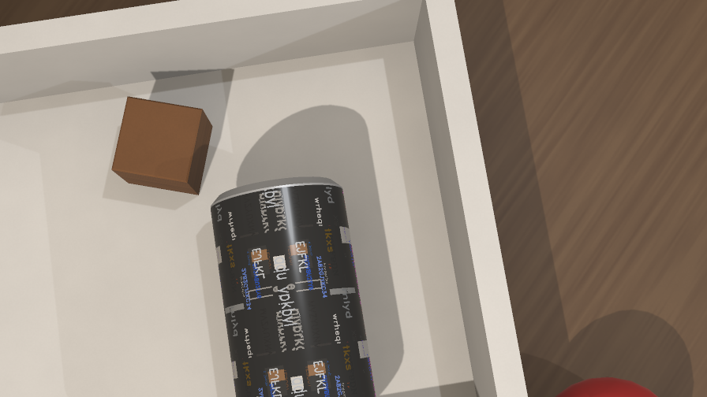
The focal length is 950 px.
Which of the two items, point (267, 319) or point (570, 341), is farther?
point (570, 341)

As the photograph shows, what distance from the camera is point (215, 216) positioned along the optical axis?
454 millimetres

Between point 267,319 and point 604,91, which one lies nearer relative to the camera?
point 267,319

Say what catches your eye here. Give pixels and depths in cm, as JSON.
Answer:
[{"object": "cube", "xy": [162, 146], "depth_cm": 46.8}]

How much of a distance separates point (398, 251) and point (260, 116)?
10.4 cm

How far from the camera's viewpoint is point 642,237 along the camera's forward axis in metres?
0.504

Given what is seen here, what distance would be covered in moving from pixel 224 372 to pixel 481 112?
19.5 centimetres

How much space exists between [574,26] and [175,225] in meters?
0.243

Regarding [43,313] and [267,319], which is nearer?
[267,319]

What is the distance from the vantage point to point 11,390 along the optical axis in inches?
19.12

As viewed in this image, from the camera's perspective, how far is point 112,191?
503 mm

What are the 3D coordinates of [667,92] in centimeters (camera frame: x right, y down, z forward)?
(17.2, -5.8, 51.7)

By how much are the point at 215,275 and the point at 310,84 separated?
0.115 metres

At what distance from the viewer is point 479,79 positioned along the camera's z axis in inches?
20.38

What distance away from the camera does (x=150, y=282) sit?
19.50 inches

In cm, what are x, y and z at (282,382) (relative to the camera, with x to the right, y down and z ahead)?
(-3.2, 8.2, 42.3)

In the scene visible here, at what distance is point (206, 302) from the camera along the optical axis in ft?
1.620

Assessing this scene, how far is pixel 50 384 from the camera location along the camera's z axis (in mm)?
486
